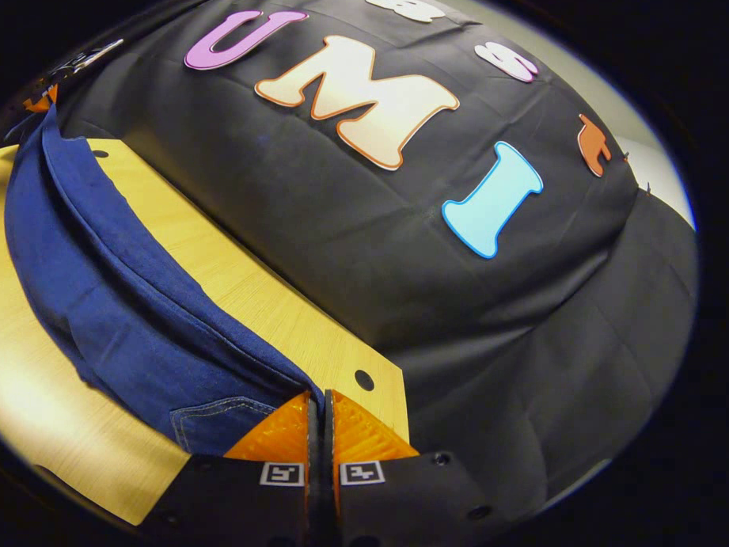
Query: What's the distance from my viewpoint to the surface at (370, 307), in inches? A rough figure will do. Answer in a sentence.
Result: Looking through the camera, the surface at (370, 307) is about 22 inches away.
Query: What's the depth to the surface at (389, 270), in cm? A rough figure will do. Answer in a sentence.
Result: From the lens, the surface at (389, 270) is about 51 centimeters away.
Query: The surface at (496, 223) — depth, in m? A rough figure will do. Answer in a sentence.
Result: The camera is separated from the surface at (496, 223) by 0.48 meters.
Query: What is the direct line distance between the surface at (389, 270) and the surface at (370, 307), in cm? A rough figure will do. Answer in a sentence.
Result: The segment joining the surface at (389, 270) and the surface at (370, 307) has a length of 11 centimeters.
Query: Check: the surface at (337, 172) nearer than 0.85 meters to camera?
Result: yes
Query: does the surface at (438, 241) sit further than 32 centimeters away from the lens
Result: yes
